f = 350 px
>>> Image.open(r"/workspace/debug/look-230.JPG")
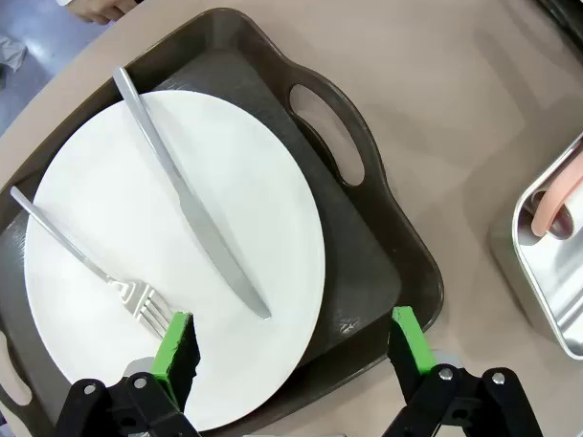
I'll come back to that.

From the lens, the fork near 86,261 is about 0.239 meters away.
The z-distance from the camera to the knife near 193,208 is 0.236 meters.
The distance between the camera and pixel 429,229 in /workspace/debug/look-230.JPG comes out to 0.234 meters.
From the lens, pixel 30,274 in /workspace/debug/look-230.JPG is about 0.241 meters away.
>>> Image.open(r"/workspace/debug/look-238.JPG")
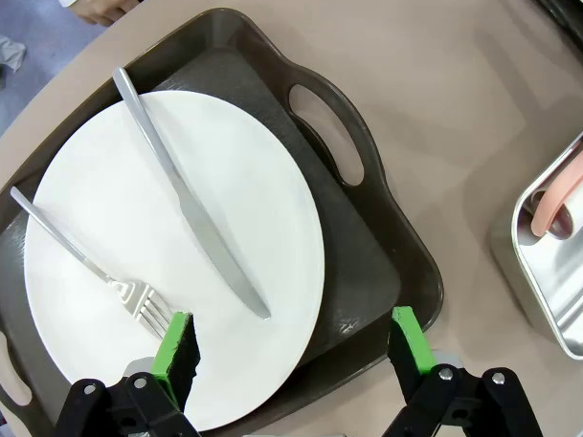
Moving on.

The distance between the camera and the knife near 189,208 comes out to 0.238 meters.
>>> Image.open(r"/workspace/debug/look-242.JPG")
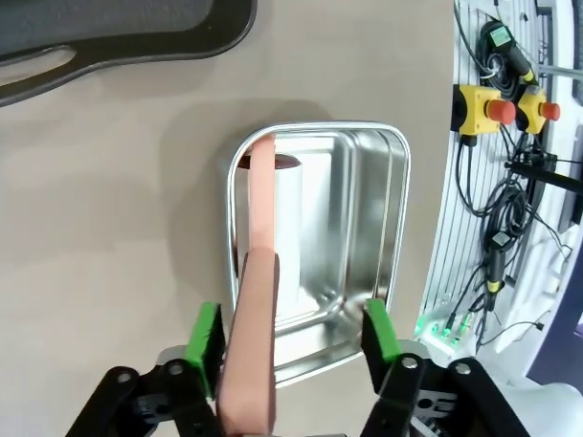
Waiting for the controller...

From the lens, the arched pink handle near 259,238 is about 0.181 meters away.
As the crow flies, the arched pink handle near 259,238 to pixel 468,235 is 0.608 meters.
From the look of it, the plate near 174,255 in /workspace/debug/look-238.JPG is 0.241 meters from the camera.
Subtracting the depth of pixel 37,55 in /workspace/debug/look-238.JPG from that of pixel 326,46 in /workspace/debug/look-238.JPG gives -1.073 meters.
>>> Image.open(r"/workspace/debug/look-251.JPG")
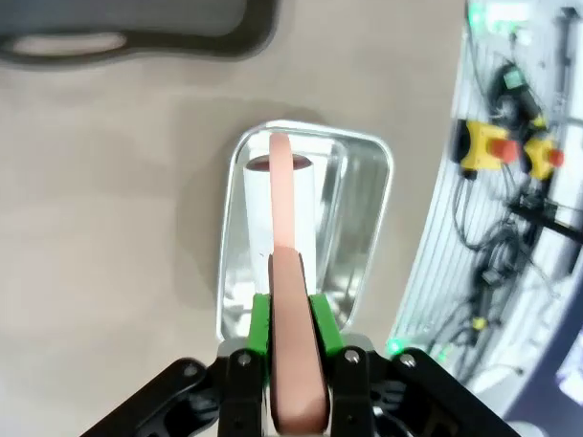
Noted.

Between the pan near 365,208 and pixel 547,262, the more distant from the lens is pixel 547,262.
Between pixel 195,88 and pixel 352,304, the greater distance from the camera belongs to pixel 352,304.
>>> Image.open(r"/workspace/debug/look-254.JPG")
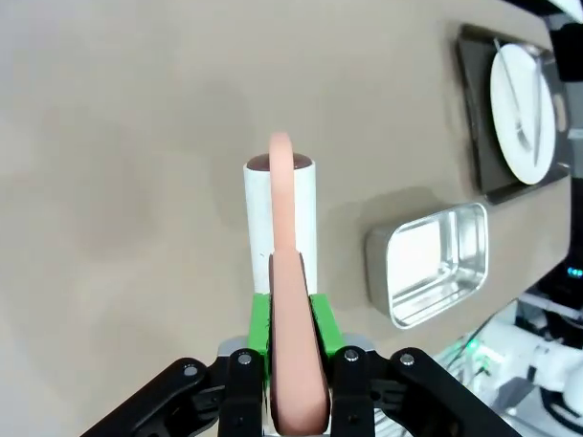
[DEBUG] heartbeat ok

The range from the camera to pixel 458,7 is 0.455 meters.
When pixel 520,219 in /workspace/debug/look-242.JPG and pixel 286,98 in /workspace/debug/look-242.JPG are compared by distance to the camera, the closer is pixel 286,98 in /workspace/debug/look-242.JPG.
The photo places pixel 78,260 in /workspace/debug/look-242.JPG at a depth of 0.196 meters.
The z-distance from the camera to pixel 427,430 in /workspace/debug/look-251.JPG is 0.087 meters.
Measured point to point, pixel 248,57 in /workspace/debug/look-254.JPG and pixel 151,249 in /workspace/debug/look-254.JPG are 0.218 meters apart.
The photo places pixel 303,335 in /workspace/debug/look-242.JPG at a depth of 0.285 meters.
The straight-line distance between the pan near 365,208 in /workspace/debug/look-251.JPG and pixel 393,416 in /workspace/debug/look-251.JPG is 0.206 meters.
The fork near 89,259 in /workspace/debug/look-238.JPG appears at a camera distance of 0.242 meters.
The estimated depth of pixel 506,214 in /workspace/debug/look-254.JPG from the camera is 0.543 meters.
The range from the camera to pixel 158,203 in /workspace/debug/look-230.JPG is 0.246 meters.
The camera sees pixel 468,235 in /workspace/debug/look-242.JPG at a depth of 0.653 meters.
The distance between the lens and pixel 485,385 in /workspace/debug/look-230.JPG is 0.085 meters.
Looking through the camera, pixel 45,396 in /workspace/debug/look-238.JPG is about 0.253 meters away.
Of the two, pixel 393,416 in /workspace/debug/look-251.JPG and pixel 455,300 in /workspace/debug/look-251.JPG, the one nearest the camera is pixel 393,416 in /workspace/debug/look-251.JPG.
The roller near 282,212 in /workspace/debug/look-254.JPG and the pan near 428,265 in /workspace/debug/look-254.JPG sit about 0.361 meters from each other.
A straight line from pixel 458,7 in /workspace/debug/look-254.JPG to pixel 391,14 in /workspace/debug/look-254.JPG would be 0.171 meters long.
